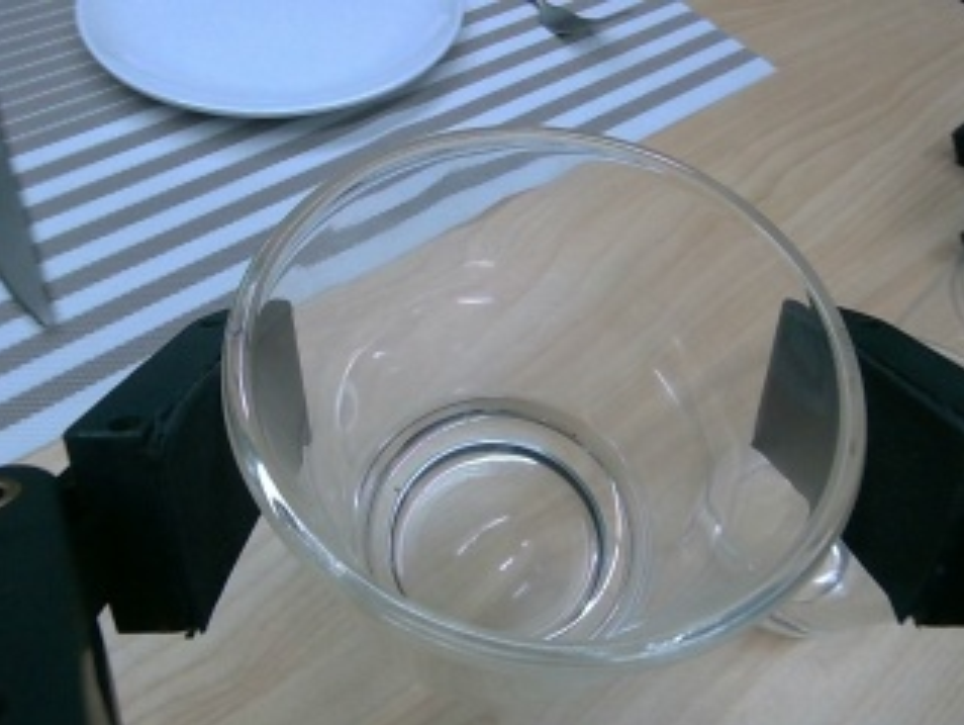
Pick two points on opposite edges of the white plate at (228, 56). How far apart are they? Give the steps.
Physical size ≈ 16.5 cm
Edges: (98, 59), (438, 59)
Size in the image = 438 − 98 = 340 px
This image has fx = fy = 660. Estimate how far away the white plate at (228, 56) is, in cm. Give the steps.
Depth = focal length × physical size ÷ size in the image = 660 × 16.5 ÷ 340 = 32.0 cm
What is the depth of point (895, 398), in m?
0.081
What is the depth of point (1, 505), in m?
0.065
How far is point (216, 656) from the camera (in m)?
0.202
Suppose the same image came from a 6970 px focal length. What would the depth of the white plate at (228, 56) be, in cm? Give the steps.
Depth = focal length × physical size ÷ size in the image = 6970 × 16.5 ÷ 340 = 338.2 cm
